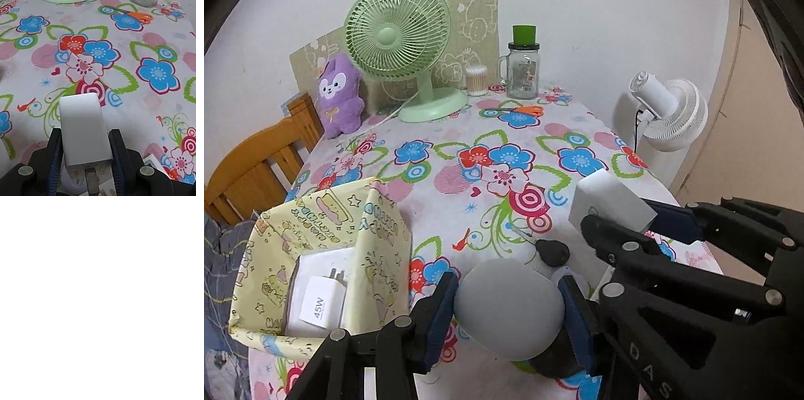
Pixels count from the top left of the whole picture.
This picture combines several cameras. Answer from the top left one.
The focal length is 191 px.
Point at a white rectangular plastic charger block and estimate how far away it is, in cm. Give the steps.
Pixel: (84, 125)
Endpoints: (63, 149), (109, 141)
Apparent size = sqrt((109 - 63)**2 + (149 - 141)**2) = 47 px
Real size ~ 2.5 cm
Depth = focal length * real size / apparent size = 191 * 2.5 / 47 = 10.2 cm
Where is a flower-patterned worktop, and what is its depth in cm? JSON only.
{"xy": [149, 48], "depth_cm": 35.8}
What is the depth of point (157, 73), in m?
0.312
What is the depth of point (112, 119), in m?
0.255
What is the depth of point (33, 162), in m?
0.087
